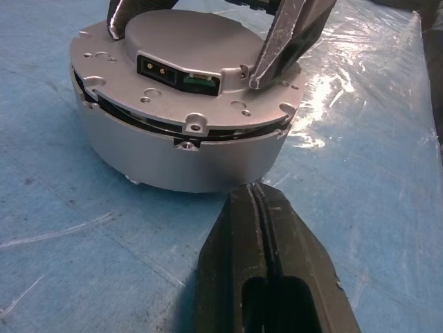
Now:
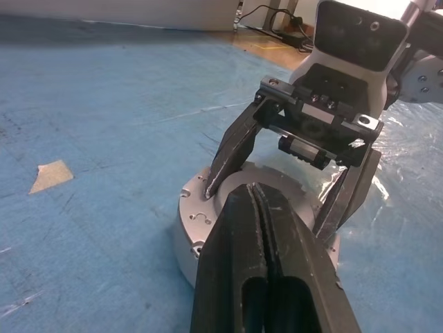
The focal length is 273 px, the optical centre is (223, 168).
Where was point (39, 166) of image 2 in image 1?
out of view
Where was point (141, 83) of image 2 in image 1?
out of view
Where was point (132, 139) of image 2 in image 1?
[30, 15]
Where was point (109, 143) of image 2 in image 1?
out of view
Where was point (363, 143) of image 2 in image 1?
out of view
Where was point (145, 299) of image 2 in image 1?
[24, 173]
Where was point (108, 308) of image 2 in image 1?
out of view
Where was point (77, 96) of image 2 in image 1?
out of view
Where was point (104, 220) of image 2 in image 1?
out of view
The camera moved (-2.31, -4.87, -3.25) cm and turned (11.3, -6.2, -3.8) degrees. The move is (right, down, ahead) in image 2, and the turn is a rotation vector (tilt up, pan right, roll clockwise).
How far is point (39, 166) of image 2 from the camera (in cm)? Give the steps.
In image 1: out of view, so can't triangulate
Depth by eye: about 19.4 cm
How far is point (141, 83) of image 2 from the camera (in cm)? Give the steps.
In image 1: out of view, so can't triangulate
Depth by eye: about 36.7 cm
